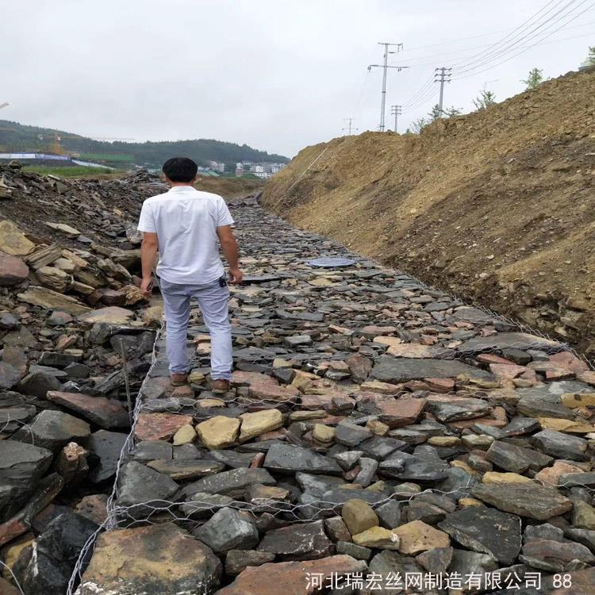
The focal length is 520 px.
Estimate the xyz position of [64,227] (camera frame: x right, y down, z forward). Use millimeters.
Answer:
(-4518, -1362, 10016)

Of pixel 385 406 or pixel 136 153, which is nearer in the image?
pixel 385 406

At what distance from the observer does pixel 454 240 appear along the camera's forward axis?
9.48 meters

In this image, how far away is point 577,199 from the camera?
26.7 feet

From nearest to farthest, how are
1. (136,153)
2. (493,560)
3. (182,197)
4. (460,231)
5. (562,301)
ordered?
(493,560) → (182,197) → (562,301) → (460,231) → (136,153)

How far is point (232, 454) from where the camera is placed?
11.1 ft

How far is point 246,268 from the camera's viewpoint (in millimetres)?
10695

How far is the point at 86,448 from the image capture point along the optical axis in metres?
3.79

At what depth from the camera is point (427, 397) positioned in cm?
421

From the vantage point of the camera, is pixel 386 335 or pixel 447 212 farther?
pixel 447 212

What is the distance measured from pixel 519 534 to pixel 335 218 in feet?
51.8

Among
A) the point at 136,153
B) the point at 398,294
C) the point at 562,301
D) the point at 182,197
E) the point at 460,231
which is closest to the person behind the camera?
the point at 182,197

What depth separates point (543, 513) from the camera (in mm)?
2629

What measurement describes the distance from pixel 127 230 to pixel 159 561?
1078 centimetres

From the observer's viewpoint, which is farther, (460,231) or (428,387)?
(460,231)

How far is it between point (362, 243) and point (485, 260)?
5.45 metres

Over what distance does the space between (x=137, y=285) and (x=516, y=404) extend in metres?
6.85

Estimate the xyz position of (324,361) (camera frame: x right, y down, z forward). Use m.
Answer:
(0.27, 0.63, 5.09)

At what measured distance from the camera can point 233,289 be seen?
336 inches

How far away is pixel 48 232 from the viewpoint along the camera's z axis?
31.7ft

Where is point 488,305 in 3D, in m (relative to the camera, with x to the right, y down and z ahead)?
(2.64, 0.10, 7.14)

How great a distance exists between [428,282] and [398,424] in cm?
560

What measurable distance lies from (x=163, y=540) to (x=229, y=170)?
70450 millimetres
